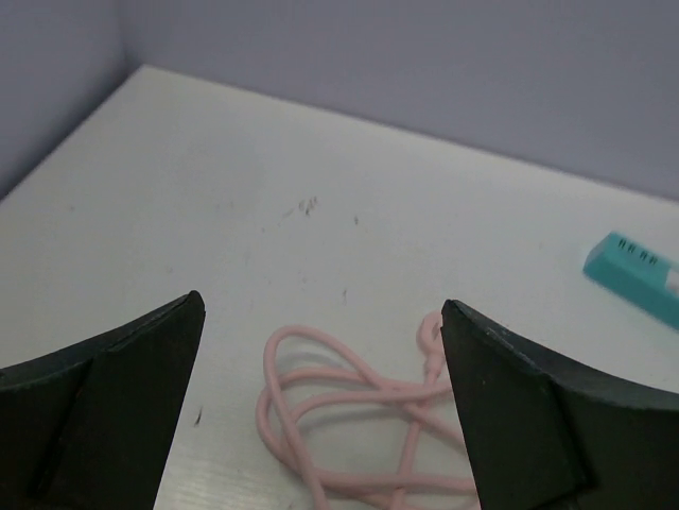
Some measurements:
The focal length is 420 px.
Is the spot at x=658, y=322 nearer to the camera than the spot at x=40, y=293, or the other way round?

The spot at x=40, y=293

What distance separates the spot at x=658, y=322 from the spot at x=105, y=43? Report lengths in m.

0.641 meters

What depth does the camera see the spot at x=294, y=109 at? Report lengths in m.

0.505 meters

